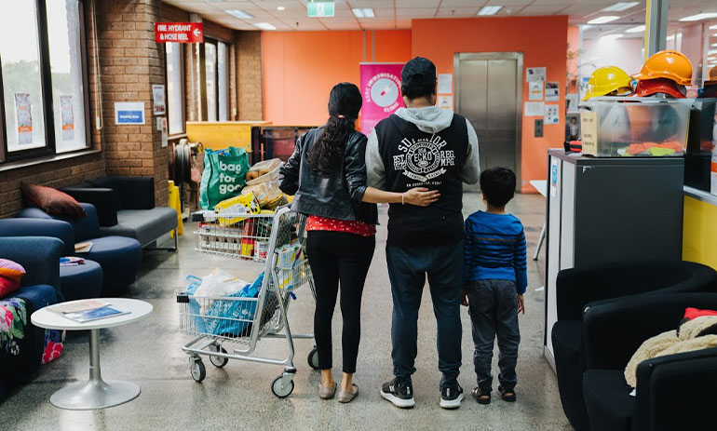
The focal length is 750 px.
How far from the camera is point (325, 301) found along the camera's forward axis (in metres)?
3.54

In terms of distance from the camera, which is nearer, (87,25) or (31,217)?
(31,217)

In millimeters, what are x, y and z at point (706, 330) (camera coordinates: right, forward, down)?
(1147, 2465, 381)

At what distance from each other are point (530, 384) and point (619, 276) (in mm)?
800

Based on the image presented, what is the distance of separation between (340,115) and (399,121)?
11.7 inches

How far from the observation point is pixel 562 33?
40.1 ft

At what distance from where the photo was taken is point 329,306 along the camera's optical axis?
355 cm

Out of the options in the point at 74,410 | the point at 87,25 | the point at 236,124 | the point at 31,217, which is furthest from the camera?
the point at 236,124

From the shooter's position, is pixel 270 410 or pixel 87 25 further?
pixel 87 25

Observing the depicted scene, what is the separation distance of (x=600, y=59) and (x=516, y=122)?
6.94 m

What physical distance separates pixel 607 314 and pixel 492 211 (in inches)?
35.3

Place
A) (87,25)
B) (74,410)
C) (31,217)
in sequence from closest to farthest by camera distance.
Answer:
(74,410) → (31,217) → (87,25)

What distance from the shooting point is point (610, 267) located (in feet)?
11.2

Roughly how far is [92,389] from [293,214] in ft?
4.35

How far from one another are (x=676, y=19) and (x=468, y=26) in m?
3.96

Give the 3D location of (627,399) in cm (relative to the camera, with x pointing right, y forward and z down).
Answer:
(89, 246, 61)

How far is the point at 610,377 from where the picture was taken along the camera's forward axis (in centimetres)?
269

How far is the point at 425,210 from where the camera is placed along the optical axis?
3.29 metres

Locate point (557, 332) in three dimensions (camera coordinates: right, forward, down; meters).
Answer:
(0.87, 3.28, 0.51)

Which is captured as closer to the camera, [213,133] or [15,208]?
[15,208]

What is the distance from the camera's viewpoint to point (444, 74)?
12.5 m

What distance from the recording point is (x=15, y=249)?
4.27 meters

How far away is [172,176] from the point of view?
9.41 meters
